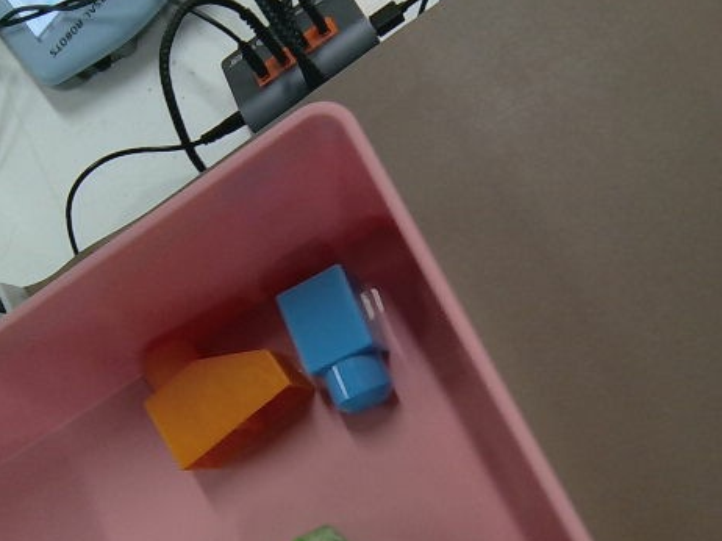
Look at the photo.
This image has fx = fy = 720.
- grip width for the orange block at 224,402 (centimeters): 6
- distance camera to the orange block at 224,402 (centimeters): 31
